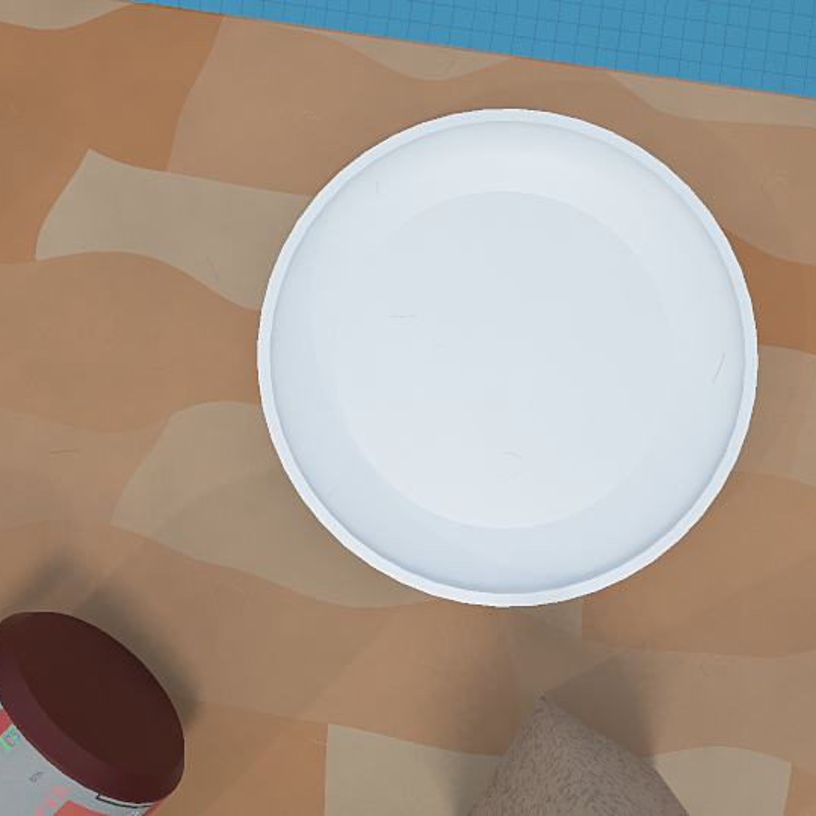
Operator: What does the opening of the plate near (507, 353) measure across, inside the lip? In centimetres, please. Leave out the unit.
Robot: 14.6
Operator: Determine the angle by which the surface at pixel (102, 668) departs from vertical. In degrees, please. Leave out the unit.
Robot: 0
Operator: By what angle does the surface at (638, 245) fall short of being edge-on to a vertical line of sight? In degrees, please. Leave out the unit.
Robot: 76
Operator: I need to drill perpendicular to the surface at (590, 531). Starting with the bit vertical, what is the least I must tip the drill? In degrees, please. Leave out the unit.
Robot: 18
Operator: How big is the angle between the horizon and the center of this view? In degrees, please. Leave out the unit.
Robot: 87
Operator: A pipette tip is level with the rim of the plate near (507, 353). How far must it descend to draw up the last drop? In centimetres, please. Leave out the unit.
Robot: 1.2
